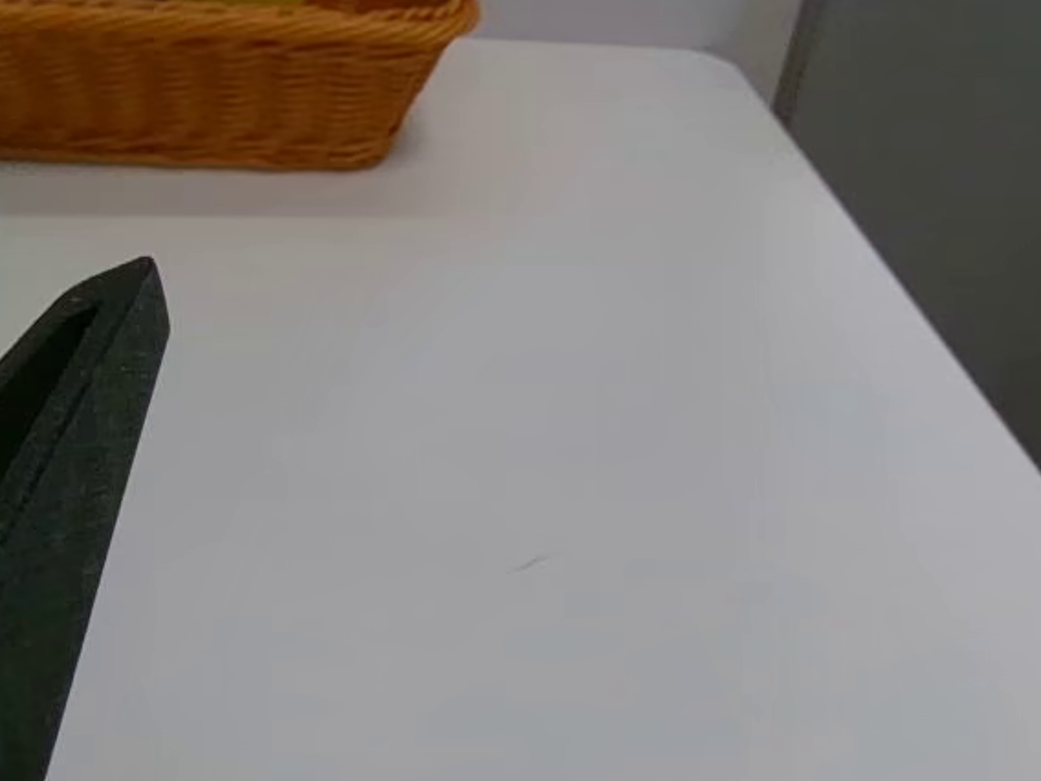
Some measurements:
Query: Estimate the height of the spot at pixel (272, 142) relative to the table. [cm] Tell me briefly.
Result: Its height is 1.6 centimeters.
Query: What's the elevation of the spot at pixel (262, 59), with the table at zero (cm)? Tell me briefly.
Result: It's 6.4 centimeters up.
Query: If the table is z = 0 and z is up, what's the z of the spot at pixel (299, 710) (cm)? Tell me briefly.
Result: Its height is 0.0 centimeters.
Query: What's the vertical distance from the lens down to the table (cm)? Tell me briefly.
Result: The camera is at 27.7 centimeters.
